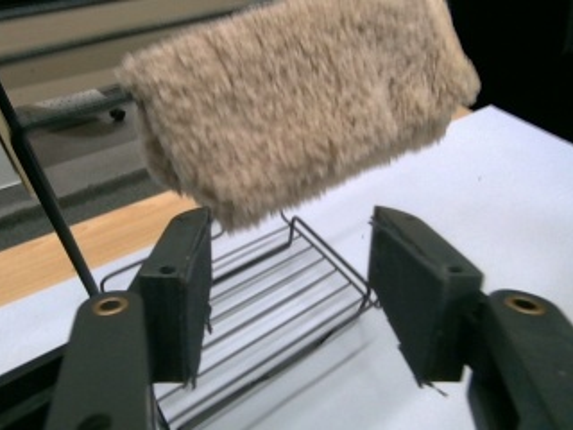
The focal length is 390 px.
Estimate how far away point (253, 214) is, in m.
0.132
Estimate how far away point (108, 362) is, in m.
0.055
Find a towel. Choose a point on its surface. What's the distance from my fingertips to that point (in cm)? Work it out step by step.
Where the fingertips would meet: pixel (284, 241), depth ~ 11.4 cm
Towel: pixel (292, 99), depth ~ 13.4 cm
Ahead = object depth - fingertip depth = 13.4 - 11.4 = 2.0 cm
Right of the fingertips ~ 0.5 cm
Down from the fingertips ~ -4.7 cm
Distance = sqrt(ahead**2 + right**2 + down**2) = sqrt(2.0**2 + 0.5**2 + (-4.7)**2) = 5.1 cm
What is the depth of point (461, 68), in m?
0.148
